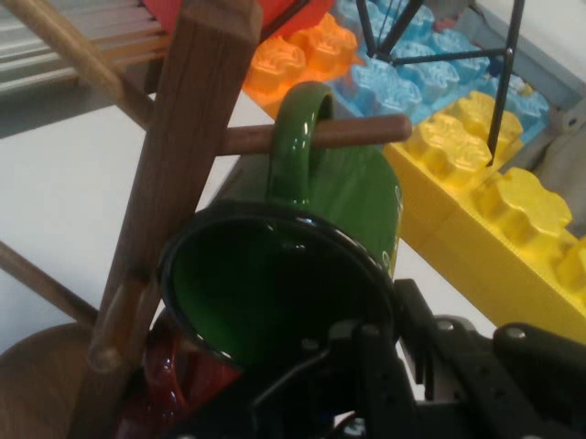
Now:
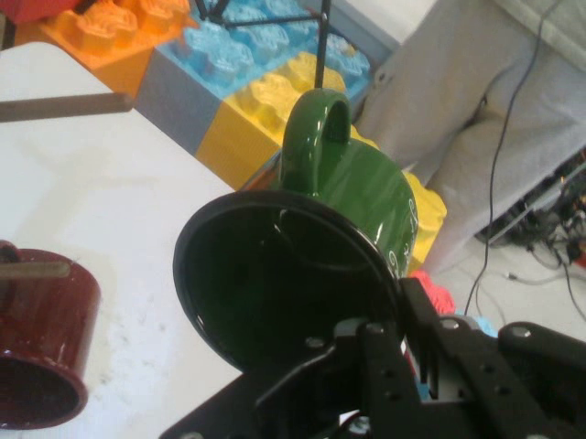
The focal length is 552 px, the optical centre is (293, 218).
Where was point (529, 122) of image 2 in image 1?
out of view
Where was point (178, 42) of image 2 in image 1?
[344, 80]
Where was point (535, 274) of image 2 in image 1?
out of view
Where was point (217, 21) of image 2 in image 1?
[384, 58]
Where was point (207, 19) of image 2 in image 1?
[375, 56]
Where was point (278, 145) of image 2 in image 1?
[448, 196]
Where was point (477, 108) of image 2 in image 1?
out of view
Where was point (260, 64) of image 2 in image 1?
[426, 103]
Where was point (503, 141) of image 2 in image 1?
out of view
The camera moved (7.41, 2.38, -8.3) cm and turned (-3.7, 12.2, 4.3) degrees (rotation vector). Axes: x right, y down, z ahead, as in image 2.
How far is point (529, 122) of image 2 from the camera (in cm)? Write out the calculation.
In image 1: out of view, so can't triangulate
Depth ≈ 99.1 cm
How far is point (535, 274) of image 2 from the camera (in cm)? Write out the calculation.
In image 1: out of view, so can't triangulate
Depth ≈ 219.3 cm
